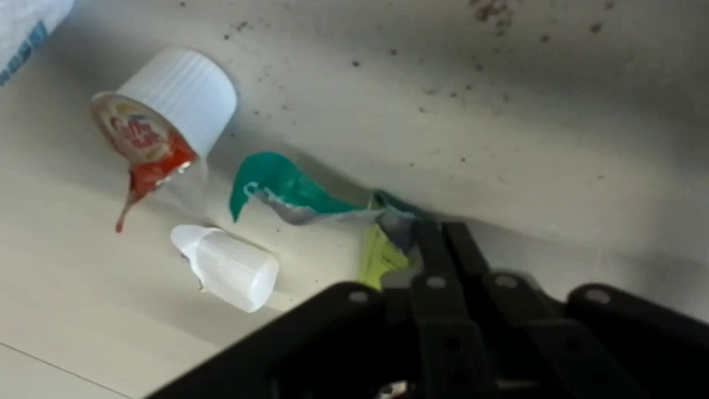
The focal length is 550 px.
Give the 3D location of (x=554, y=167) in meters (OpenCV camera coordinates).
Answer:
(0.052, -0.008, 0.145)

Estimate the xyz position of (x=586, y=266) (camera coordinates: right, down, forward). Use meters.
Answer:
(0.069, 0.020, 0.167)

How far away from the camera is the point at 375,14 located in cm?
13.0

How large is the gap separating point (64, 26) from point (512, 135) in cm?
13.8

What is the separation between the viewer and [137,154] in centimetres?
15.4

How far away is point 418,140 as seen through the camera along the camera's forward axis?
0.154 metres

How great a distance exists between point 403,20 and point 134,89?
7.0 centimetres

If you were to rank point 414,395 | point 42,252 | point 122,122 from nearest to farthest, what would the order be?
point 414,395 → point 122,122 → point 42,252

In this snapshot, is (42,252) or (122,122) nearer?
(122,122)

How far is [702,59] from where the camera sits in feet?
0.368

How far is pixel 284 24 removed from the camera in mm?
141

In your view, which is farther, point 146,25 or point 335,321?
point 146,25

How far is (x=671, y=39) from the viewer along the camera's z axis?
0.112 metres

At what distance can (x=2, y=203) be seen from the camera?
0.959 ft

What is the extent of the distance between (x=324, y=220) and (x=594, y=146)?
92 mm

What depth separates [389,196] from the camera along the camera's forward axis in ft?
0.575

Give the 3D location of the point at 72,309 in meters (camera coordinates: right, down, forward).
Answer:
(-0.200, 0.078, 0.385)

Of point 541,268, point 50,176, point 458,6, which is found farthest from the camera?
point 50,176

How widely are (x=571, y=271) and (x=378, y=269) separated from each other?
6.3 cm

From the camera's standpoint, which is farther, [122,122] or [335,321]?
[122,122]

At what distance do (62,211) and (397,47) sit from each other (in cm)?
21.4

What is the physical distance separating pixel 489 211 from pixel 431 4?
66 millimetres

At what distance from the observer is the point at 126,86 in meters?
0.141
